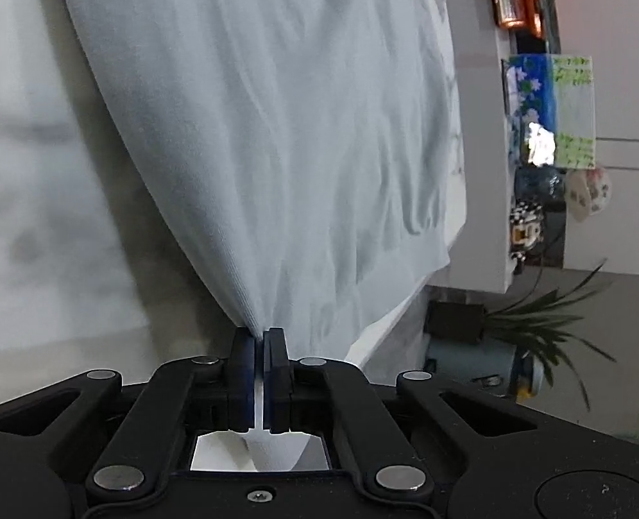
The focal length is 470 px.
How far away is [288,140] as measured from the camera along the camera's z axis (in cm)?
20.7

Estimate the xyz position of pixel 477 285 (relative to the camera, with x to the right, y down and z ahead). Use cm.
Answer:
(54.1, 9.2, 158.4)

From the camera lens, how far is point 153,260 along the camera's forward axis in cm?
16.8

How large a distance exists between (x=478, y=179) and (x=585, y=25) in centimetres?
66.5

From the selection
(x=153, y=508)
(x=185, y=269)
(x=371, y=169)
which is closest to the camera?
(x=153, y=508)

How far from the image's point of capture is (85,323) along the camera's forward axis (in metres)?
0.14

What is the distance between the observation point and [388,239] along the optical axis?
1.058ft

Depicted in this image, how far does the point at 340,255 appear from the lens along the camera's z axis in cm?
26.5

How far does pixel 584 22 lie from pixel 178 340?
5.443 ft

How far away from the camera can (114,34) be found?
0.11 m

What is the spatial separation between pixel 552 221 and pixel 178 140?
1.70 metres

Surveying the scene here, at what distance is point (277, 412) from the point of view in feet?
0.33

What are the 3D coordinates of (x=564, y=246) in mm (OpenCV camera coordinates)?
(909, -32, 1613)

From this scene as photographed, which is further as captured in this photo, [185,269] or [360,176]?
[360,176]

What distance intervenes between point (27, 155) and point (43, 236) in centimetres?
2.5

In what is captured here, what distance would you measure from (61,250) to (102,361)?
0.04m

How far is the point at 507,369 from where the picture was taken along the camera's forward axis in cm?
165.4

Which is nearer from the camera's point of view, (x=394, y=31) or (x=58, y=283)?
(x=58, y=283)

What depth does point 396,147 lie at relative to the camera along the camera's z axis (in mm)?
336

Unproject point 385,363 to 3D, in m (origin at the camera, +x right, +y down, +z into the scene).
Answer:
(0.209, 0.322, 1.465)

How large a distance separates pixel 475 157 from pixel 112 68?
1.43m

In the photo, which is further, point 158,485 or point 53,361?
point 53,361

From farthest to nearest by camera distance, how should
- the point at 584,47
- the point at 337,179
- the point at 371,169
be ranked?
the point at 584,47, the point at 371,169, the point at 337,179
